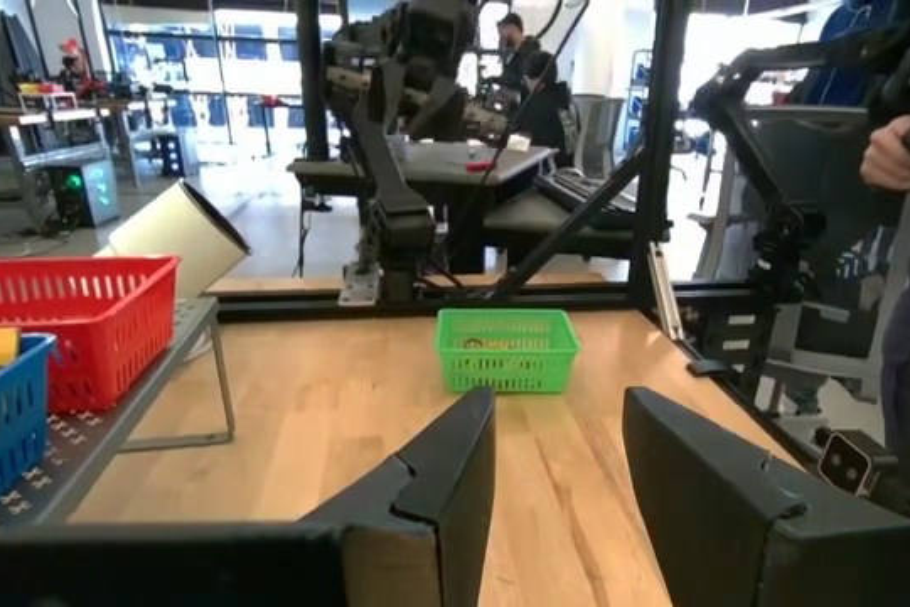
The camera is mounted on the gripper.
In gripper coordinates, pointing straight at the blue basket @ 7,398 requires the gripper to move down.
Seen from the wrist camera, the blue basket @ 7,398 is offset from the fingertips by 227 mm left.
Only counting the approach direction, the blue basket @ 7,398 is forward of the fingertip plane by 108 mm.
